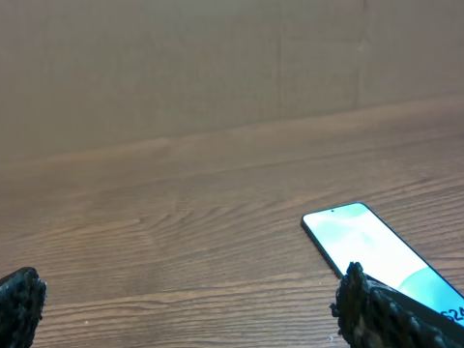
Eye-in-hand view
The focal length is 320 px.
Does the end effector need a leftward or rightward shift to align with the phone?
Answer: right
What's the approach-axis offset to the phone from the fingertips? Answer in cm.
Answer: 18.7 centimetres
